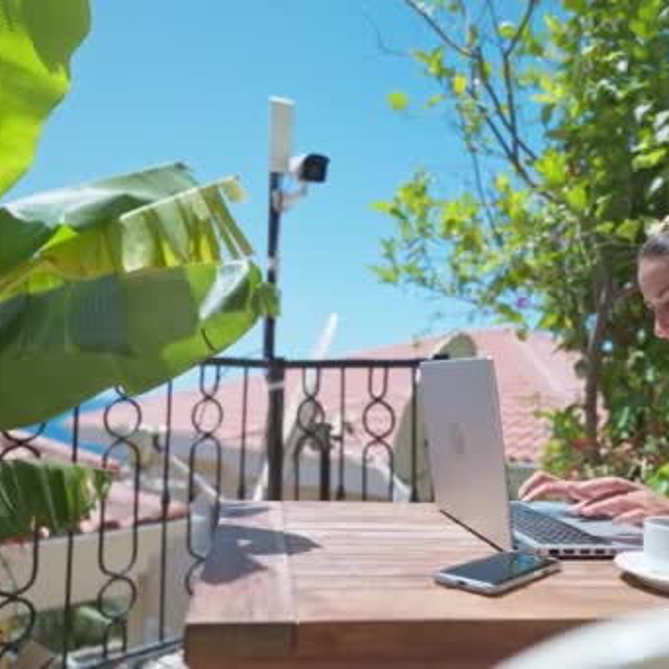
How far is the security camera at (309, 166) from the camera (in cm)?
509.4
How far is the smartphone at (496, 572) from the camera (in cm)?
114.7
